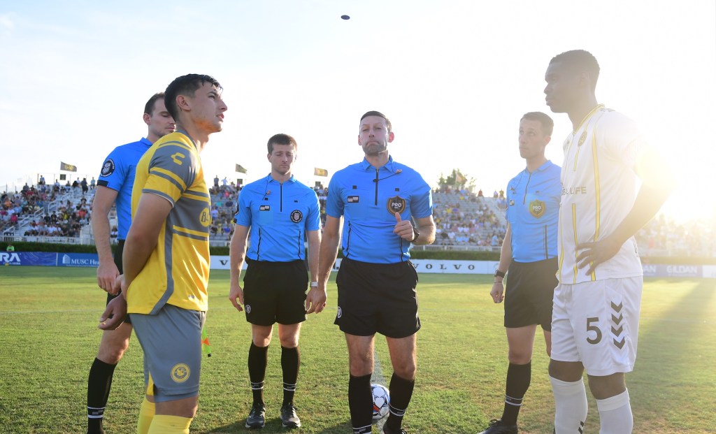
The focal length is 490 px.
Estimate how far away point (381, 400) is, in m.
4.72
